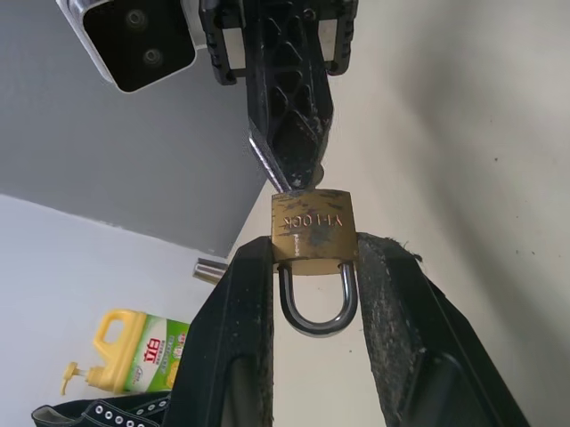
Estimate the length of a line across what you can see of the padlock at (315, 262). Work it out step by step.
True size ≈ 4.3 cm
Endpoints: (310, 190), (321, 336)
Apparent size = √((321 − 310)² + (336 − 190)²) = 146 px
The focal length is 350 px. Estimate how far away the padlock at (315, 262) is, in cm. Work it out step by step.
Distance = focal length × true size / apparent size = 350 × 4.3 / 146 = 10.3 cm
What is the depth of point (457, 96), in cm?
22.3
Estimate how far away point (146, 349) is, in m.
0.629
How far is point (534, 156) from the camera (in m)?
0.157
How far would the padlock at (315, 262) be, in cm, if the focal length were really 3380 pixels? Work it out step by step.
Distance = focal length × true size / apparent size = 3380 × 4.3 / 146 = 99.5 cm
